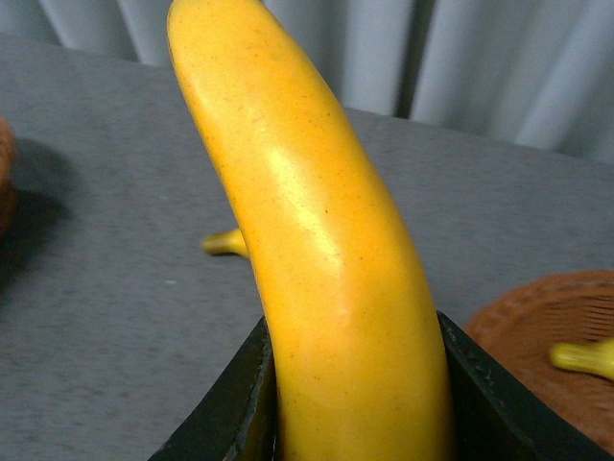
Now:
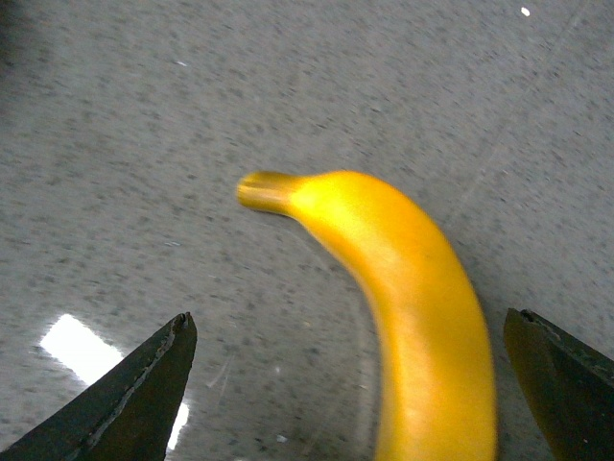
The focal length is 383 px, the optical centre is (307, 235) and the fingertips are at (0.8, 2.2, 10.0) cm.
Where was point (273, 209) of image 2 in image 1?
[223, 250]
